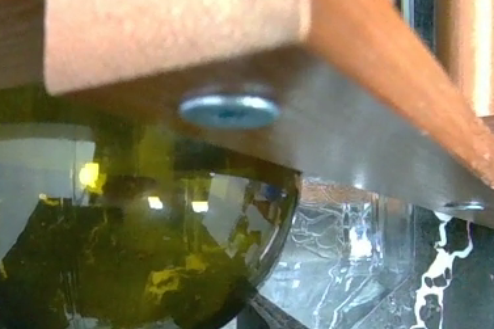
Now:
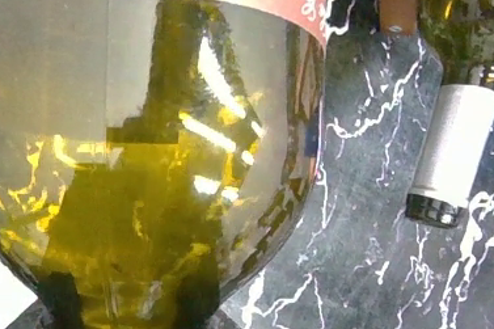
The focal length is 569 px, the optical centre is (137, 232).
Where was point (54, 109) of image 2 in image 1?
moved
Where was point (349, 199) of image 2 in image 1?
out of view
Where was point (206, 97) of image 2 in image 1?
moved
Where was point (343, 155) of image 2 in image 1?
out of view
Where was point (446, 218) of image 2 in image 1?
out of view
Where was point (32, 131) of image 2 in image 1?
moved
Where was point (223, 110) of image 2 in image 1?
moved
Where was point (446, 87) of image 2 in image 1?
out of view
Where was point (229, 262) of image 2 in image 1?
moved
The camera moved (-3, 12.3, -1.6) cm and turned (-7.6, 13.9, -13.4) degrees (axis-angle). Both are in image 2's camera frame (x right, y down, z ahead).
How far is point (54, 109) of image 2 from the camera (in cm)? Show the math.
In image 1: it moved, so can't triangulate
Depth ≈ 9.1 cm
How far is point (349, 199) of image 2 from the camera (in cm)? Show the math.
In image 1: out of view, so can't triangulate
Depth ≈ 36.8 cm
